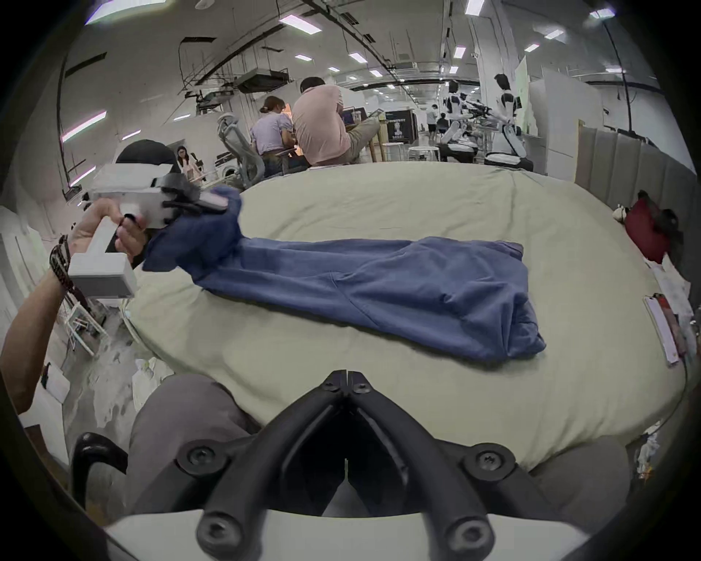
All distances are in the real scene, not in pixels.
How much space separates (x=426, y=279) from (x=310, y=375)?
5.70 inches

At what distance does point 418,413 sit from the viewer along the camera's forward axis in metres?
0.131

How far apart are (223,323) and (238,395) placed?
0.109 meters

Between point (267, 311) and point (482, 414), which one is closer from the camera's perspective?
point (482, 414)

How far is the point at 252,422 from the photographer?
137 mm

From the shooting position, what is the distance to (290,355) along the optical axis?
7.42 inches

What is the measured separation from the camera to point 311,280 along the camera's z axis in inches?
9.61

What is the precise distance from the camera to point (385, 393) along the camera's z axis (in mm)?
149

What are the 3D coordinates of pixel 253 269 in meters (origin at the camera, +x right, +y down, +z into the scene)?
(-0.140, -0.016, 0.280)

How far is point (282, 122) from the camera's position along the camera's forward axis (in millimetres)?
1415

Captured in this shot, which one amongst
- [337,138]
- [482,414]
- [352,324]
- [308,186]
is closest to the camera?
[482,414]

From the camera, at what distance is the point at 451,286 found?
18.6 centimetres

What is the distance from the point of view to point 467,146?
2.664 m

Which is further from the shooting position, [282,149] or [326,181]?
[282,149]

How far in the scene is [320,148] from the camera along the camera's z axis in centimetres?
127.5

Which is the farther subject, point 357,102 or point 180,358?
point 357,102

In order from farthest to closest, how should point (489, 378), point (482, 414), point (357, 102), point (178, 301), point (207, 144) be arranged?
1. point (357, 102)
2. point (207, 144)
3. point (178, 301)
4. point (489, 378)
5. point (482, 414)

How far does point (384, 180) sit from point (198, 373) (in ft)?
2.257

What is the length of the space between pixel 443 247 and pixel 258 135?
6.642ft

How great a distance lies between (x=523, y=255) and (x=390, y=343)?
264mm

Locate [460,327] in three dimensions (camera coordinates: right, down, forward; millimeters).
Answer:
(97, 41, 164)

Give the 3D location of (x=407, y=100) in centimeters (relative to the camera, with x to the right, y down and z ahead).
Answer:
(185.4, -579.0, 486.8)

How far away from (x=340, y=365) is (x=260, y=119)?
2.163 metres
